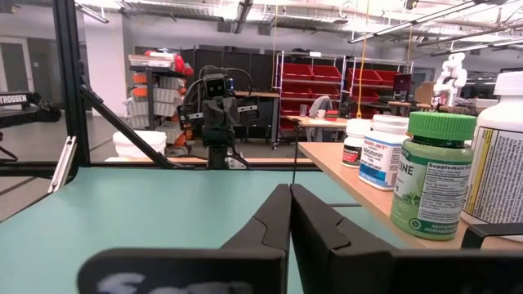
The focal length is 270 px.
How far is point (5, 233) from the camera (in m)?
0.42
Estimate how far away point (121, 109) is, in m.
4.70
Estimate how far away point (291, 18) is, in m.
4.74
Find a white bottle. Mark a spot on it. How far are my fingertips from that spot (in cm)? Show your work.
Where the fingertips would meet: at (288, 193), depth: about 10.9 cm
White bottle: at (386, 138), depth: about 29.6 cm
Forward = object depth - fingertip depth = 29.6 - 10.9 = 18.7 cm
Right of the fingertips: about 12.8 cm
Down from the fingertips: about -3.0 cm
Straight-line distance = sqrt(forward^2 + right^2 + down^2) = sqrt(18.7^2 + 12.8^2 + (-3.0)^2) = 22.9 cm
